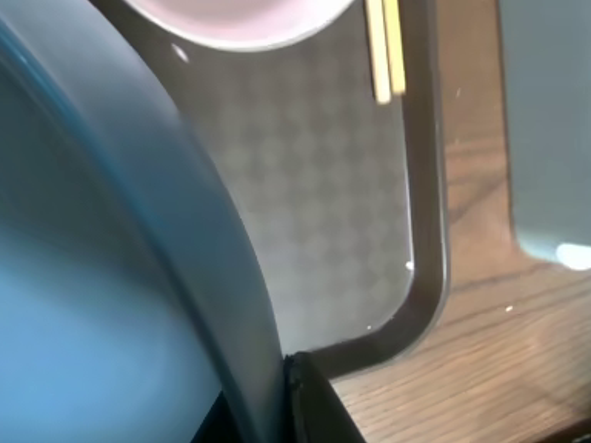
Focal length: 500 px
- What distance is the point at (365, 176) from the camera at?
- The camera sees the point at (365, 176) at a depth of 26.1 cm.
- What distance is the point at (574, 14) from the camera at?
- The camera sees the point at (574, 14) at a depth of 23.2 cm.
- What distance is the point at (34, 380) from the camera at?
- The camera sees the point at (34, 380) at a depth of 12.7 cm.
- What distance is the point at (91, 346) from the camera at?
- The camera sees the point at (91, 346) at a depth of 12.0 cm.
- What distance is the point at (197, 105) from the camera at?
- The camera sees the point at (197, 105) at a depth of 22.4 cm.
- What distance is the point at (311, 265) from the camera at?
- The camera sees the point at (311, 265) at a depth of 26.1 cm.
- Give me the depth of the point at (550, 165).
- The point at (550, 165) lies at roughly 26.7 cm from the camera.
